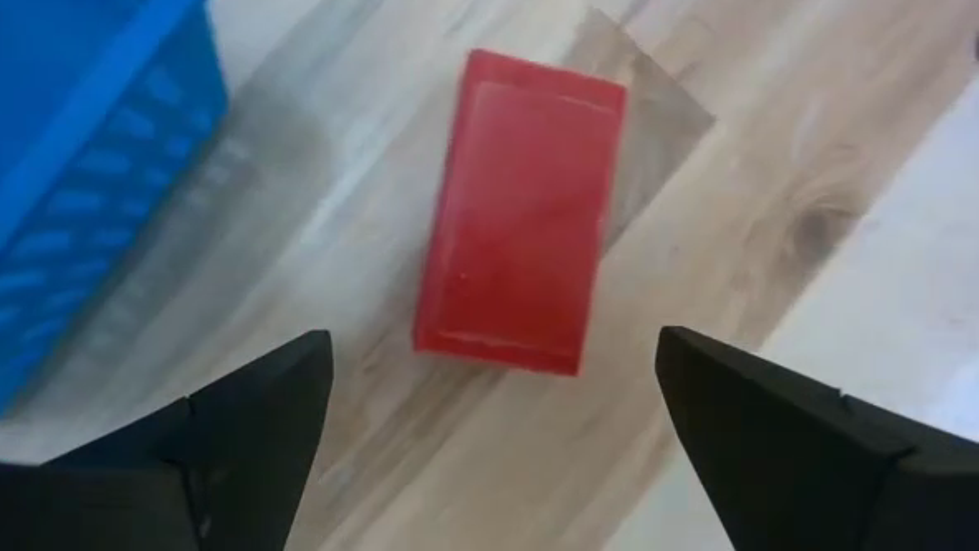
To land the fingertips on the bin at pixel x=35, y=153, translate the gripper 6.4 cm to the left, 4.5 cm up and 2.8 cm back.
